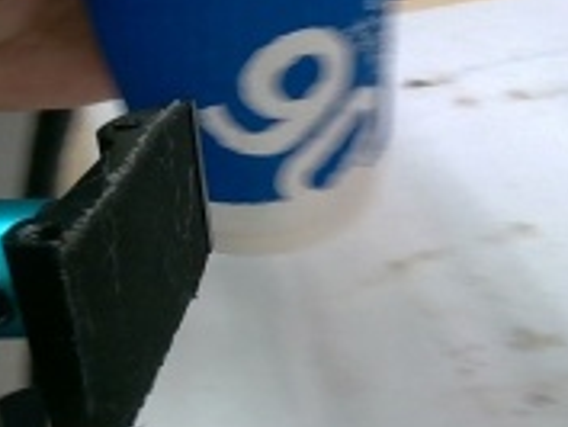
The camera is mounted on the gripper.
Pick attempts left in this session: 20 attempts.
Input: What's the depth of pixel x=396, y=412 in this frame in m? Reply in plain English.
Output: Pixel x=396, y=412 has a depth from the camera of 0.265 m.
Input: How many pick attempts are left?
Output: 20 attempts
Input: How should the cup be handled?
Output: Grip gently and keep it upright
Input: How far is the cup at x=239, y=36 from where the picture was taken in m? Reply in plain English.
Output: In this image, the depth of the cup at x=239, y=36 is roughly 0.126 m.
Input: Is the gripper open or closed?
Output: Can't tell, only one jaw is clearly visible
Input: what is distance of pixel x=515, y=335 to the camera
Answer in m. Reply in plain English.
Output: Pixel x=515, y=335 has a depth from the camera of 0.284 m.
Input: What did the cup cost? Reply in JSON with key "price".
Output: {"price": "can't tell from the photo"}
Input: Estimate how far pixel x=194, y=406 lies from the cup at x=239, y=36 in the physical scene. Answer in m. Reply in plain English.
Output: As the crow flies, the cup at x=239, y=36 to pixel x=194, y=406 is 0.193 m.
